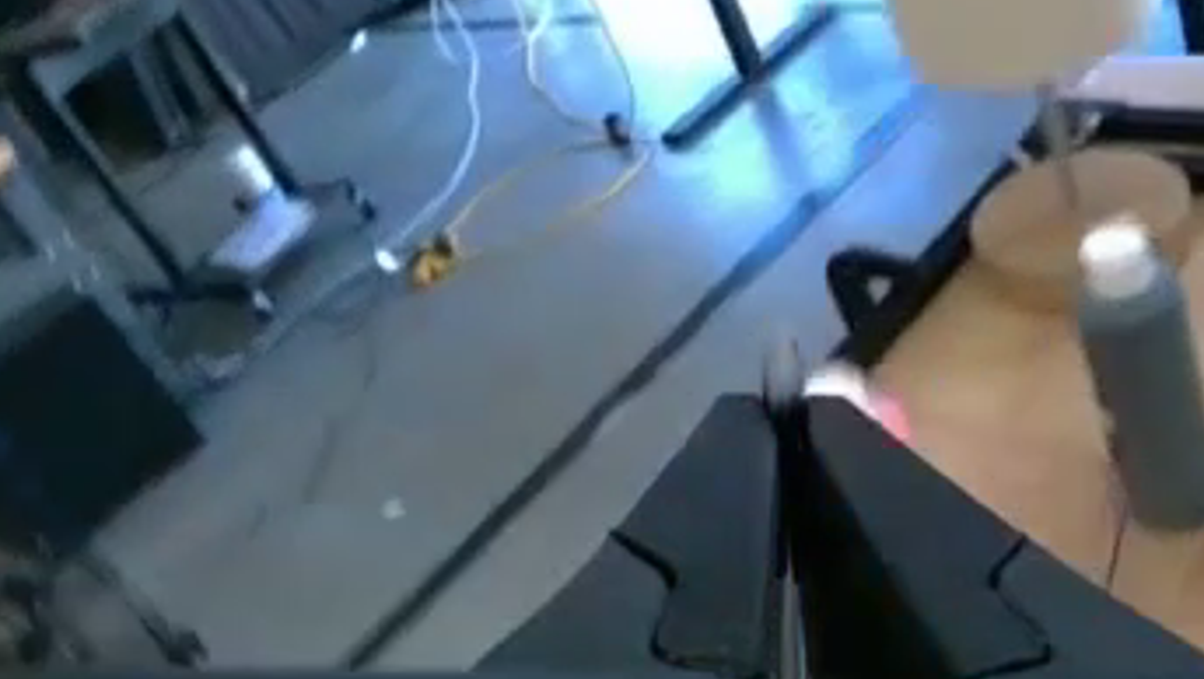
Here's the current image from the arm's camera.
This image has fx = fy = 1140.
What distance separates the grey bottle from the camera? Around 51.5 centimetres.
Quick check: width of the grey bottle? About 4.7 centimetres across.
